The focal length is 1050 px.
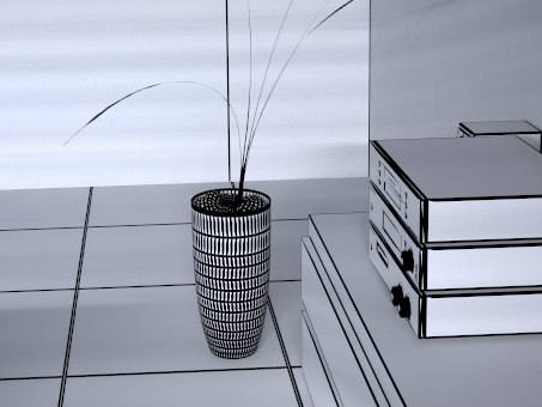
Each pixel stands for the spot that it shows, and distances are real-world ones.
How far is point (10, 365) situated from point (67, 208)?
4.47ft

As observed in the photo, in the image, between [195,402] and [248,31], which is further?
[248,31]

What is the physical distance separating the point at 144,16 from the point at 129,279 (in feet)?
4.24

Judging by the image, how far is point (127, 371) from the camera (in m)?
2.90

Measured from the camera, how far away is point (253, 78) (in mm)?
4445

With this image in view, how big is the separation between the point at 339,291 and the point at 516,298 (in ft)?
1.47

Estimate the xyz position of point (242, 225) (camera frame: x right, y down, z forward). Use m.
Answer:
(-0.08, 0.06, 2.80)

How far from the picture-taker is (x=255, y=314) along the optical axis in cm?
291

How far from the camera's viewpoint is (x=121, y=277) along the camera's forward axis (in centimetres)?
354

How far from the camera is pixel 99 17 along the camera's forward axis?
4.28m

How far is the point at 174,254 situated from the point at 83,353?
0.80 metres

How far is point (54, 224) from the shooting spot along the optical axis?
4040mm

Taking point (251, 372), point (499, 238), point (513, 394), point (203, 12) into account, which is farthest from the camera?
point (203, 12)

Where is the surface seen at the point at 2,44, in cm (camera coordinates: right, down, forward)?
(-111, -65, 427)

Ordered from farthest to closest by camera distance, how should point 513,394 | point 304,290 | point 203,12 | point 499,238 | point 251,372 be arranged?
point 203,12 → point 251,372 → point 304,290 → point 499,238 → point 513,394

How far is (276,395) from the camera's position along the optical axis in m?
2.79

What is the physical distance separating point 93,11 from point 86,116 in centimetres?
45

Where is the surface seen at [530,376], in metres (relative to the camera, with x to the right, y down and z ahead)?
(0.44, 0.29, 1.92)

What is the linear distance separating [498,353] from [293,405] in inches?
33.7

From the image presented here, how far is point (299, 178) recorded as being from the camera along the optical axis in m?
4.61

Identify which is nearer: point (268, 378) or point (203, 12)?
point (268, 378)

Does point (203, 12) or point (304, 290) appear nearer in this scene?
point (304, 290)

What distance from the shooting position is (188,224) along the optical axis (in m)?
4.04
